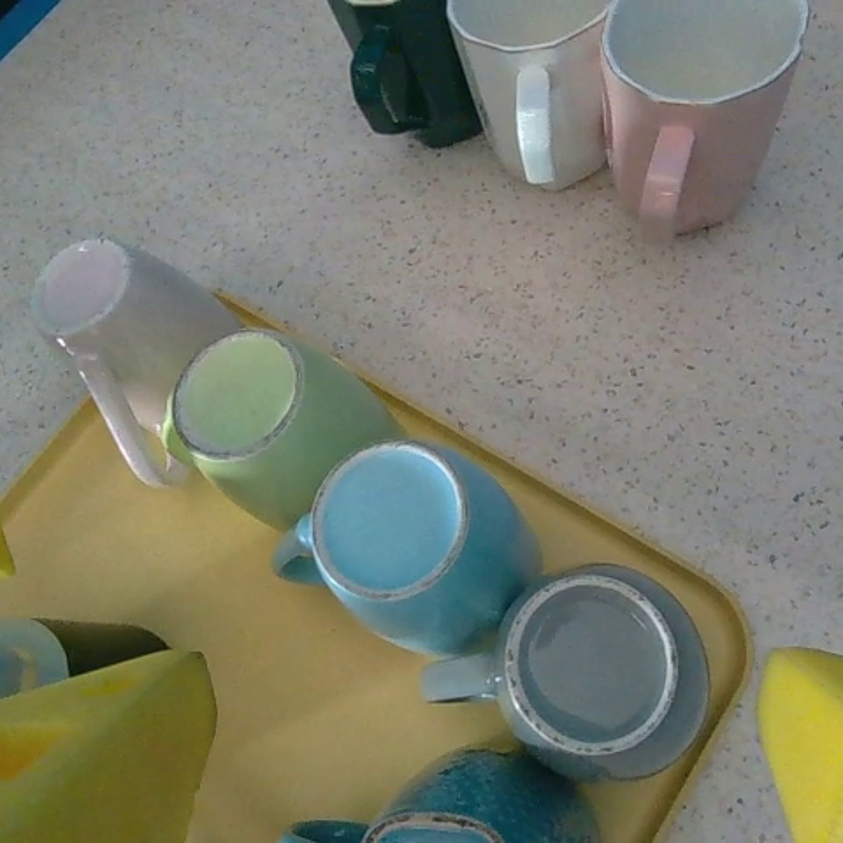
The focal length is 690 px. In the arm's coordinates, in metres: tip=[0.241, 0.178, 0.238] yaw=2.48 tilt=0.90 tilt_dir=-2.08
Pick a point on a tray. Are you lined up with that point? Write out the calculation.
Tray: pixel (327, 727)
Where the gripper would land if lowered vertically: (562, 715)
Error right in the picture ≈ -0.117 m
Error up in the picture ≈ -0.001 m
Picture right, in the arm's axes = (cos(yaw), sin(yaw)) = (cos(2.48), sin(2.48)) = (-0.789, 0.614)
Picture up, in the arm's axes = (-sin(yaw), cos(yaw)) = (-0.614, -0.789)
Move = error right · picture right + error up · picture up = -0.117 · (-0.789, 0.614) + (-0.001) · (-0.614, -0.789) = (0.093, -0.071) m
Goal = tip + move = (0.241, 0.178) + (0.093, -0.071) = (0.334, 0.107) m
Length of the move = √(0.093² + (-0.071)²) = 0.117 m
Lined up (within 0.02 m)? 0.117 ≥ 0.02, so no
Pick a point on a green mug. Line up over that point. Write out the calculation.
Green mug: pixel (266, 411)
Where the gripper would land if lowered vertically: (562, 715)
Error right in the picture ≈ -0.108 m
Error up in the picture ≈ 0.109 m
Picture right, in the arm's axes = (cos(yaw), sin(yaw)) = (cos(2.48), sin(2.48)) = (-0.789, 0.614)
Picture up, in the arm's axes = (-sin(yaw), cos(yaw)) = (-0.614, -0.789)
Move = error right · picture right + error up · picture up = -0.108 · (-0.789, 0.614) + 0.109 · (-0.614, -0.789) = (0.018, -0.152) m
Goal = tip + move = (0.241, 0.178) + (0.018, -0.152) = (0.259, 0.026) m
Length of the move = √(0.018² + (-0.152)²) = 0.153 m
Lined up before moving (within 0.02 m)? 0.153 ≥ 0.02, so no
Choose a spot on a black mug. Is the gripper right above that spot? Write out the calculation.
Black mug: pixel (406, 71)
Where the gripper would land if lowered vertically: (562, 715)
Error right in the picture ≈ -0.065 m
Error up in the picture ≈ 0.314 m
Picture right, in the arm's axes = (cos(yaw), sin(yaw)) = (cos(2.48), sin(2.48)) = (-0.789, 0.614)
Picture up, in the arm's axes = (-sin(yaw), cos(yaw)) = (-0.614, -0.789)
Move = error right · picture right + error up · picture up = -0.065 · (-0.789, 0.614) + 0.314 · (-0.614, -0.789) = (-0.142, -0.288) m
Goal = tip + move = (0.241, 0.178) + (-0.142, -0.288) = (0.099, -0.110) m
Length of the move = √((-0.142)² + (-0.288)²) = 0.321 m
Lined up (within 0.02 m)? 0.321 ≥ 0.02, so no
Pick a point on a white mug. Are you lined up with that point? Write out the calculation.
White mug: pixel (116, 308)
Where the gripper would land if lowered vertically: (562, 715)
Error right in the picture ≈ -0.187 m
Error up in the picture ≈ 0.169 m
Picture right, in the arm's axes = (cos(yaw), sin(yaw)) = (cos(2.48), sin(2.48)) = (-0.789, 0.614)
Picture up, in the arm's axes = (-sin(yaw), cos(yaw)) = (-0.614, -0.789)
Move = error right · picture right + error up · picture up = -0.187 · (-0.789, 0.614) + 0.169 · (-0.614, -0.789) = (0.044, -0.248) m
Goal = tip + move = (0.241, 0.178) + (0.044, -0.248) = (0.285, -0.070) m
Length of the move = √(0.044² + (-0.248)²) = 0.252 m
Lined up (within 0.02 m)? 0.252 ≥ 0.02, so no
